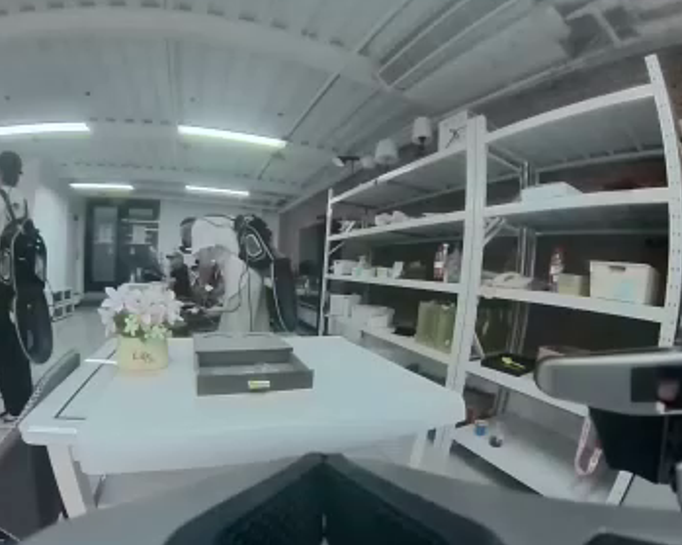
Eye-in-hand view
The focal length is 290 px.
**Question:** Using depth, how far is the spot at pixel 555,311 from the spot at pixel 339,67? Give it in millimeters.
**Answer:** 2350

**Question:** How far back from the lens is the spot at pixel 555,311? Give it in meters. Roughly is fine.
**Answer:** 1.65

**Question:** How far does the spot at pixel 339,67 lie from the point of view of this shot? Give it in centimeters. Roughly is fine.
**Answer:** 218

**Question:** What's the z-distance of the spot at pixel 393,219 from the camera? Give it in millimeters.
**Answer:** 2358

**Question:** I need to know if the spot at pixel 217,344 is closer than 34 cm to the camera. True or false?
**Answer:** false

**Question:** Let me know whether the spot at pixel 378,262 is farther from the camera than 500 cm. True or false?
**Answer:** false

